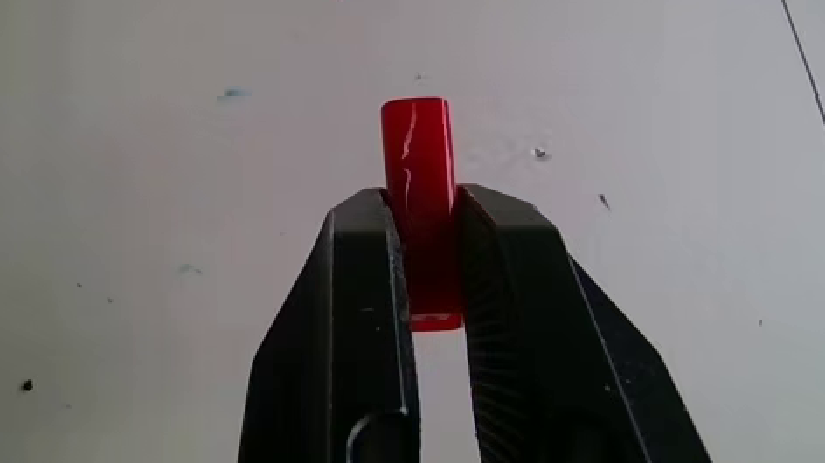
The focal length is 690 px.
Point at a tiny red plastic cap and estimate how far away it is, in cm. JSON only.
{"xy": [416, 123], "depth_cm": 10.0}
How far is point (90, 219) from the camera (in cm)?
13.7
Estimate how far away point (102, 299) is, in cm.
13.1
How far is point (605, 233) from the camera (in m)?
0.185
